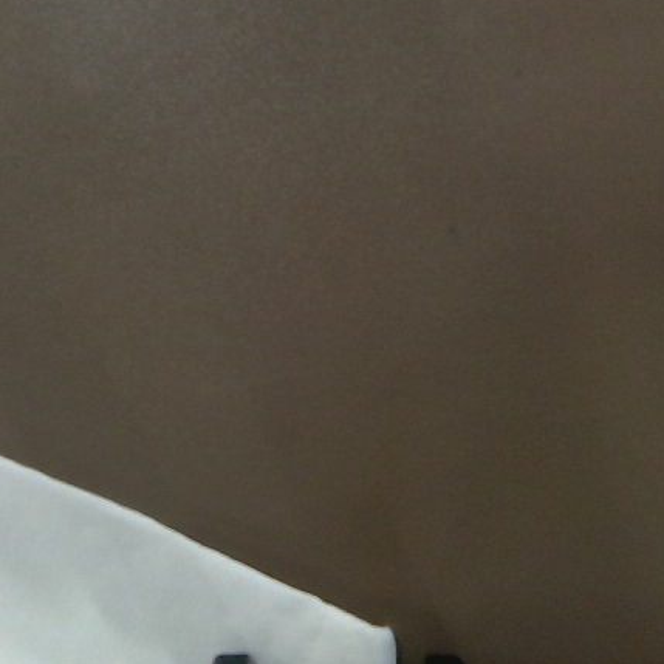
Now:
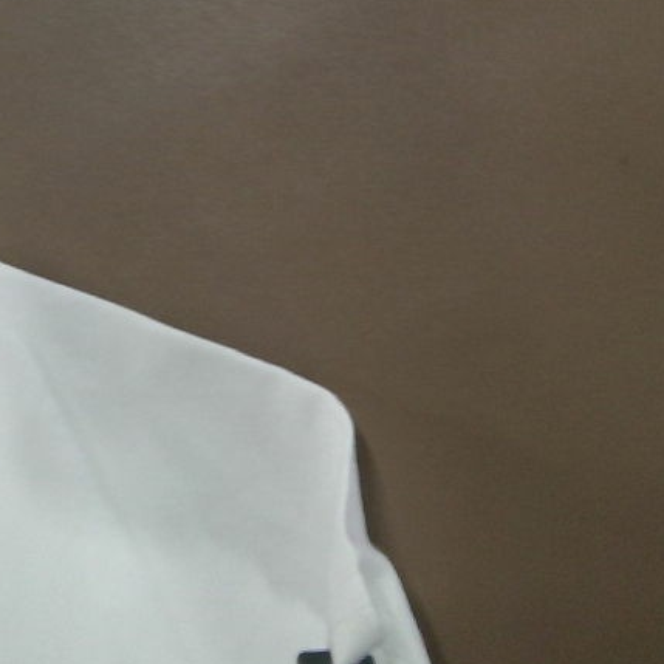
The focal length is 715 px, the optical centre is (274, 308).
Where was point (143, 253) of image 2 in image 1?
out of view
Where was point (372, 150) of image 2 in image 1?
[165, 208]
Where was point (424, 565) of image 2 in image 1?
out of view
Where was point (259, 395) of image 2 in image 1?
[24, 500]
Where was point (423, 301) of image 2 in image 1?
[223, 390]
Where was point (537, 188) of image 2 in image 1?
[358, 259]
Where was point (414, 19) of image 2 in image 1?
[216, 54]
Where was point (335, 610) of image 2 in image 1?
out of view
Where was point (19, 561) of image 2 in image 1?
out of view
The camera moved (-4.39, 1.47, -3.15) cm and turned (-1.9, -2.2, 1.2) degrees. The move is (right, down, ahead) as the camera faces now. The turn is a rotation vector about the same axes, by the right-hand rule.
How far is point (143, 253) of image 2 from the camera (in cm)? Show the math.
In image 1: out of view, so can't triangulate
Depth by eye ≈ 19.7 cm
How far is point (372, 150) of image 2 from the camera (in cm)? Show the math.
In image 1: (165, 208)
Lens distortion: small
Corrected for the turn = (165, 208) rotated by (1.9, 2.2, -1.2) degrees = (190, 186)
Shift in x = 190 - 372 = -182 px
Pixels from centre = 190 - 274 = -84 px
Depth = (focal length × move right - pixels from centre × move ahead) / shift = (715 × (-4.39) - (-84) × (-3.15)) / (-182) = (-3138.85 - 264.6) / (-182) = -3403.45 / (-182) = 18.7 cm
